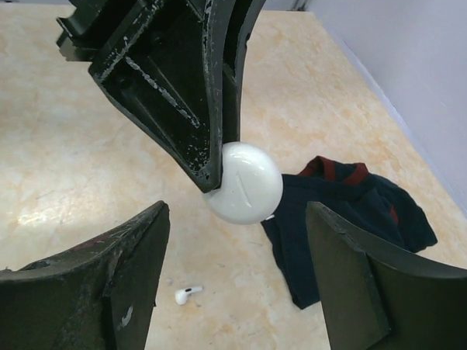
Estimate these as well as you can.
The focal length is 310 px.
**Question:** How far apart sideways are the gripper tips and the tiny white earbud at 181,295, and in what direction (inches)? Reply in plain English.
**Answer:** The horizontal offset in the image from the tool tip to the tiny white earbud at 181,295 is 2.7 in to the left.

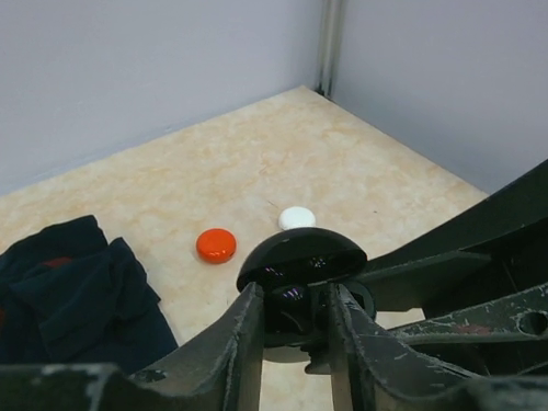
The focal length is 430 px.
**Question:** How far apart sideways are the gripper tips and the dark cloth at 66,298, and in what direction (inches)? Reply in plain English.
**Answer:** The horizontal offset in the image from the tool tip to the dark cloth at 66,298 is 8.4 in to the left.

